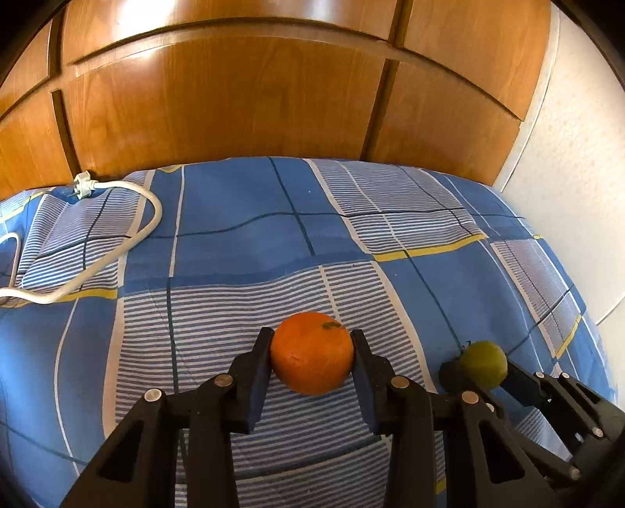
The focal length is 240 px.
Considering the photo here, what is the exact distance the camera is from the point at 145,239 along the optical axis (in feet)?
0.471

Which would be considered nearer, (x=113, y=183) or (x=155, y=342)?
(x=155, y=342)

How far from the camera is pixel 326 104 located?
229mm

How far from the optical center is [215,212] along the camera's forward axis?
17.2 cm

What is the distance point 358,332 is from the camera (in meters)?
0.113

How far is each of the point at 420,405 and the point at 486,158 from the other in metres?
0.511

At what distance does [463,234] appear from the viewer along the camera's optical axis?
205 millimetres

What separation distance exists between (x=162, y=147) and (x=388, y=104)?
27.9 centimetres

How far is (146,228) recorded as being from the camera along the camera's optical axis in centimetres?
14.7

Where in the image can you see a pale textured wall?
(566, 176)

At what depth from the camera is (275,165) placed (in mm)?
220

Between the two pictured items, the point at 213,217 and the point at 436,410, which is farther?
the point at 213,217

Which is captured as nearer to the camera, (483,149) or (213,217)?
(213,217)

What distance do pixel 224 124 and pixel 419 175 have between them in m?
0.251

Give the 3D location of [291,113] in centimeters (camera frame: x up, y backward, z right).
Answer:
(17.8, -22.8, -2.1)

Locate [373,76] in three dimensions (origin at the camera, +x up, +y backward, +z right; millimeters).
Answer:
(231, -207, 75)

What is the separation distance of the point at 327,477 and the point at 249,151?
0.300 metres

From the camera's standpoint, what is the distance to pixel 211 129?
0.696 ft
